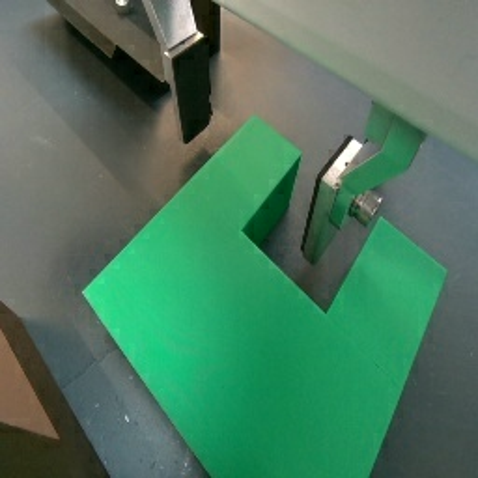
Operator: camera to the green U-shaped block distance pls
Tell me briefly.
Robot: Along the camera's viewing axis, the green U-shaped block is 9.5 cm out.
